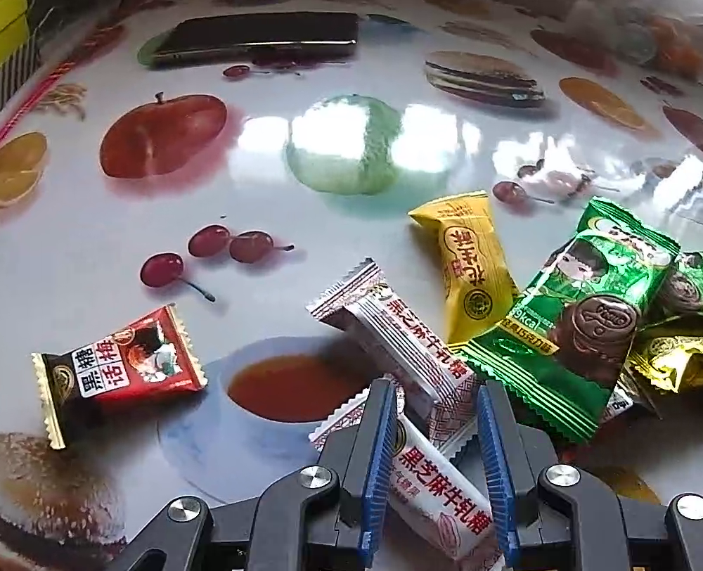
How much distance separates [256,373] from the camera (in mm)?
152

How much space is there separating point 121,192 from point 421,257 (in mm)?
157

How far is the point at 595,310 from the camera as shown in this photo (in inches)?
5.62

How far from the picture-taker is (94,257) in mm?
179

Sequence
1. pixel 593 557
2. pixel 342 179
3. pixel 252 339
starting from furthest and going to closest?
pixel 342 179, pixel 252 339, pixel 593 557

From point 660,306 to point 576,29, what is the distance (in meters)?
0.37

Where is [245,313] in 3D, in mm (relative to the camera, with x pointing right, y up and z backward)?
(-42, -11, -166)

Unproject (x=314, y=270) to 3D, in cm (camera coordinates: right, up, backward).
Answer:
(-1.5, 0.6, -17.8)

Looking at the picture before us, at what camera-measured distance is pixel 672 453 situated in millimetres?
132

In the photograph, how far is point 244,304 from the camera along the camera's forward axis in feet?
0.55

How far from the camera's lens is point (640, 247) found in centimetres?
16.6

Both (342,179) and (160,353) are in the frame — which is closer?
(160,353)

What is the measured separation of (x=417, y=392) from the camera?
0.438 feet

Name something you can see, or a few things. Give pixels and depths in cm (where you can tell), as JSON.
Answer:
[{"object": "crumpled clear plastic bag", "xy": [682, 2]}, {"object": "dark phone", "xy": [261, 37], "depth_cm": 28.7}, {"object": "yellow pillow pack", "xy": [468, 269], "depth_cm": 15.9}, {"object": "red-and-black candy sachet", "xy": [120, 369], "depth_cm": 13.7}]

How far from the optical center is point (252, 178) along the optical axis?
208 mm

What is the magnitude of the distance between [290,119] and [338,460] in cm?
20.4

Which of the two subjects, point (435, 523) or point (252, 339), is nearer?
point (435, 523)

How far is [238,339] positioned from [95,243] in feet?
0.31
